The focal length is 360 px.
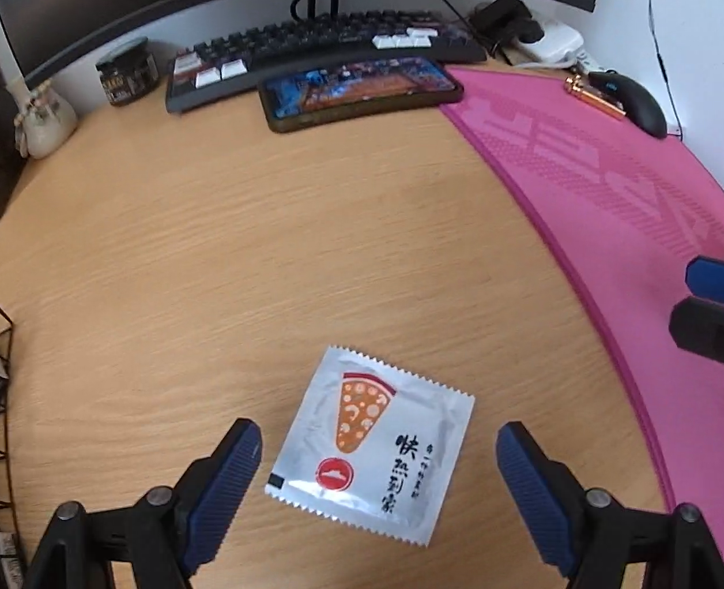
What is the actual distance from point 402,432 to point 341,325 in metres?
0.052

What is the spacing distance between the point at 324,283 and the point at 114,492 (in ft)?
0.457

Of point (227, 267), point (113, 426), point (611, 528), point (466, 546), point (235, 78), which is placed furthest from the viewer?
point (235, 78)

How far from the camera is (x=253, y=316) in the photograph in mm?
153

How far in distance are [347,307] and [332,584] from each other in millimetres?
115

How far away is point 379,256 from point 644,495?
0.581ft

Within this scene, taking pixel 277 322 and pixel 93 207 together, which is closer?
pixel 277 322

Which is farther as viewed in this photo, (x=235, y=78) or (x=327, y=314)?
(x=235, y=78)

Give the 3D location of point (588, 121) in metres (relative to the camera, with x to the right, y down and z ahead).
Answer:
(0.206, -0.167, 0.252)

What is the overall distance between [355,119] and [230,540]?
0.257 metres

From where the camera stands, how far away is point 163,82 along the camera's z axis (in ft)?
0.994

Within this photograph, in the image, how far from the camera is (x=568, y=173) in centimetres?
20.5

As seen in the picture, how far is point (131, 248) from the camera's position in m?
0.176

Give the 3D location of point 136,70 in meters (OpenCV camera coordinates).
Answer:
(-0.239, -0.243, 0.262)

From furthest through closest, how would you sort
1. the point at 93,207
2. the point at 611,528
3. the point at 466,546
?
the point at 93,207 > the point at 466,546 > the point at 611,528

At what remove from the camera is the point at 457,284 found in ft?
0.529

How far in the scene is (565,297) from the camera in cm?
15.8

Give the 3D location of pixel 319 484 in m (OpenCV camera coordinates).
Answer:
(-0.016, 0.069, 0.116)

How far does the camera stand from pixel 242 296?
0.158 meters

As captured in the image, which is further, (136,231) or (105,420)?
(136,231)

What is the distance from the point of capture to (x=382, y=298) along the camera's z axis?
157mm

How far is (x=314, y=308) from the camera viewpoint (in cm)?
15.5

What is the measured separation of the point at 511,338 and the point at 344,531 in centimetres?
10.7
